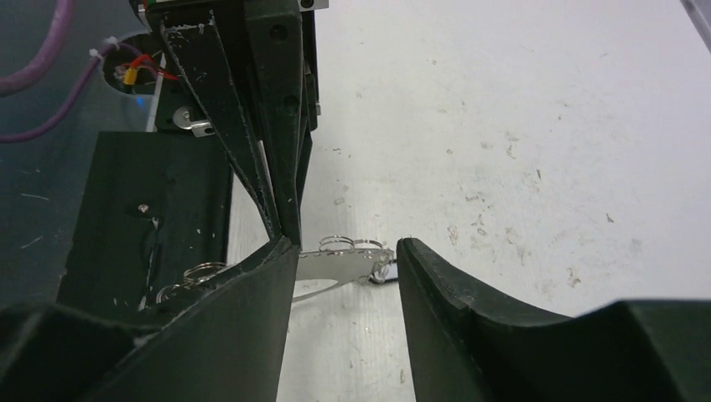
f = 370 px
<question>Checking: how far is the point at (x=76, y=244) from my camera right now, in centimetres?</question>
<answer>32.7 centimetres</answer>
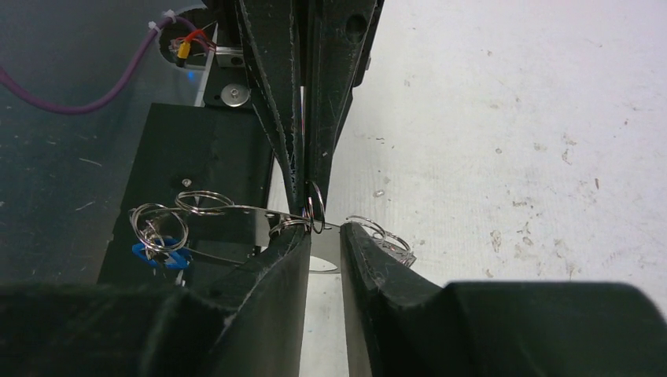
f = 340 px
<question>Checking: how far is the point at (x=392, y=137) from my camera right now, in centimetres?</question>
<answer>36.8 centimetres</answer>
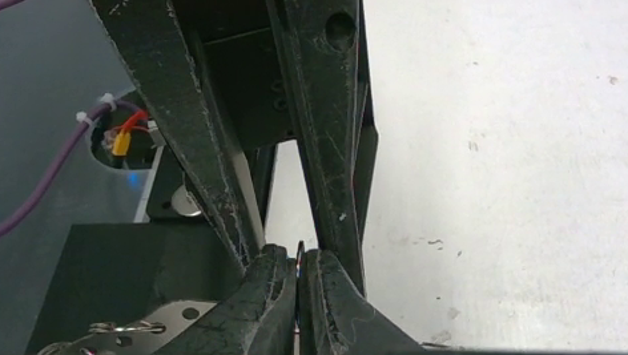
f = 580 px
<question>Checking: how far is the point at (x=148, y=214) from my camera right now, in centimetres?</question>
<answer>39.3 centimetres</answer>
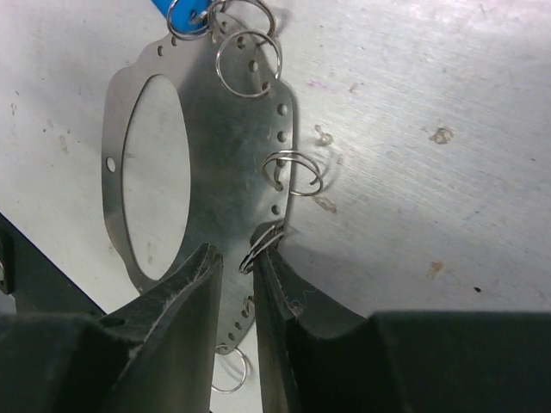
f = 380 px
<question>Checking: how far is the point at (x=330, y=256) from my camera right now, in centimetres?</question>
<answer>14.4 centimetres</answer>
